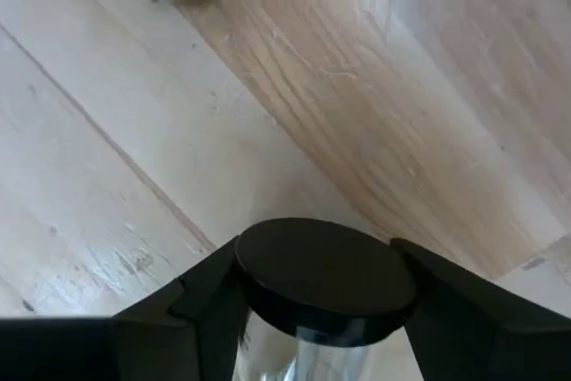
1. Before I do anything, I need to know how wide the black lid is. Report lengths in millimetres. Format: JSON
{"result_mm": 43}
